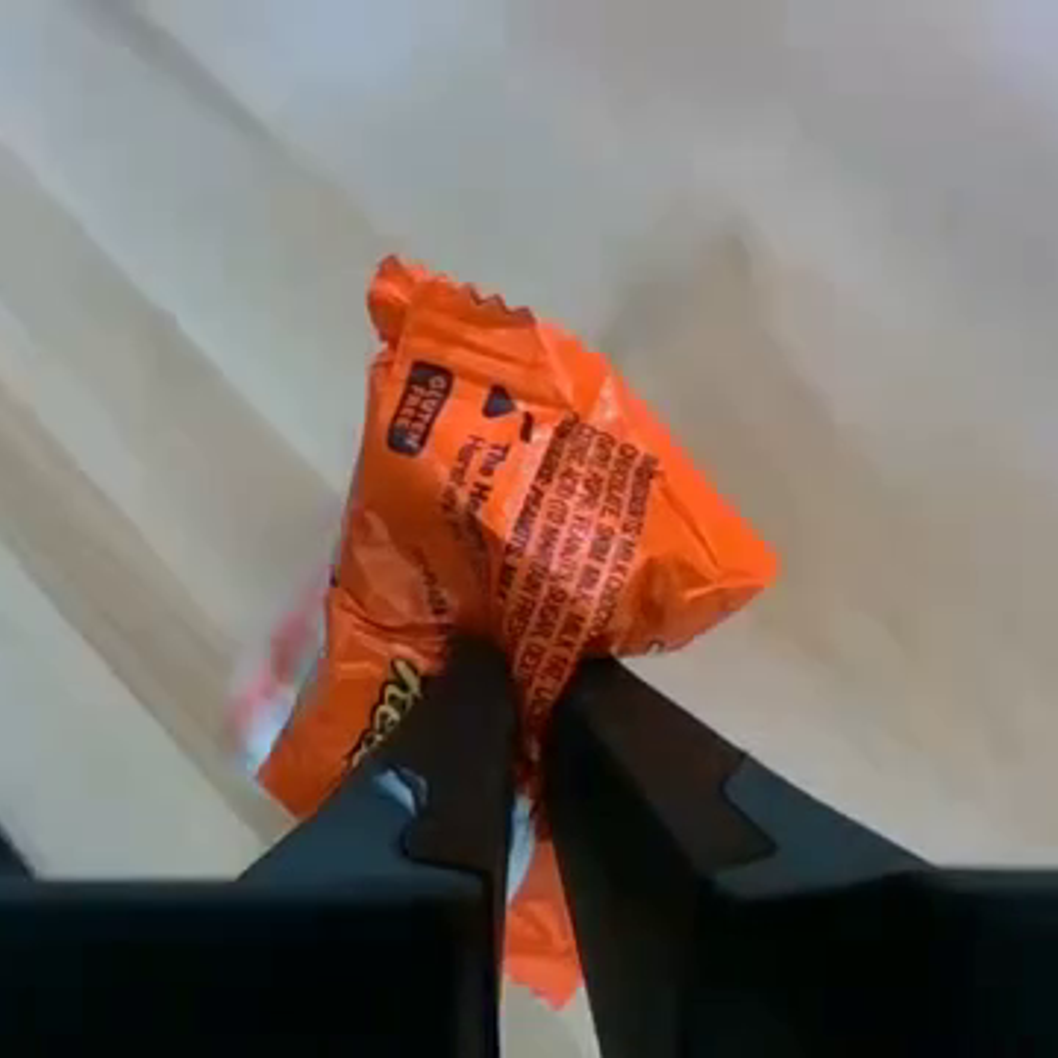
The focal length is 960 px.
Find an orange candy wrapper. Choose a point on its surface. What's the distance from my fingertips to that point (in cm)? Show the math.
Where the fingertips would meet: pixel (544, 687), depth: about 10.9 cm
Orange candy wrapper: pixel (533, 559), depth: about 9.1 cm
Ahead = object depth - fingertip depth = 9.1 - 10.9 = -1.8 cm
Right of the fingertips: about -0.3 cm
Down from the fingertips: about -1.5 cm
Total distance = sqrt(ahead^2 + right^2 + down^2) = sqrt((-1.8)^2 + (-0.3)^2 + (-1.5)^2) = 2.4 cm
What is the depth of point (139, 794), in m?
0.227
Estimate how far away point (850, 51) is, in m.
0.146
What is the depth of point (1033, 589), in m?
0.144
